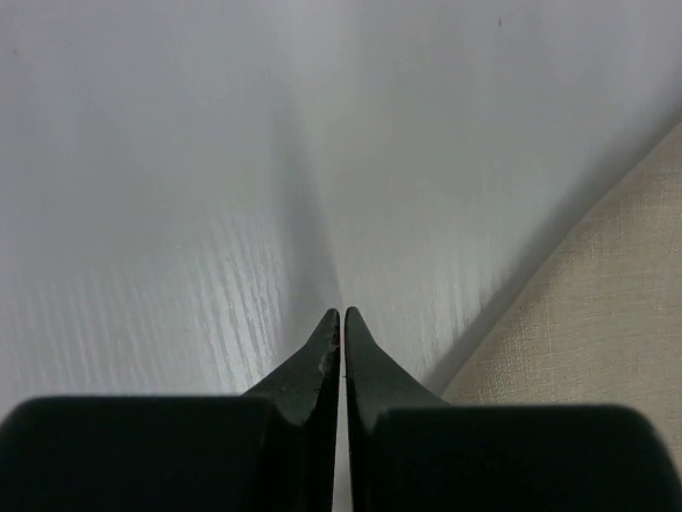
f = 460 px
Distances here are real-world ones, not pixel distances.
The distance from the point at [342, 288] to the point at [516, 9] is 11.4 cm.
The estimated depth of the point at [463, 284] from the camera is 16.7 cm.
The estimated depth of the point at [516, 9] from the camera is 15.5 cm.
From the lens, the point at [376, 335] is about 16.9 cm away.
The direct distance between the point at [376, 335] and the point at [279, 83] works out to 9.6 cm.
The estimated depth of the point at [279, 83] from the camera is 15.7 cm.
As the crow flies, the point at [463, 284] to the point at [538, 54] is 8.5 cm.
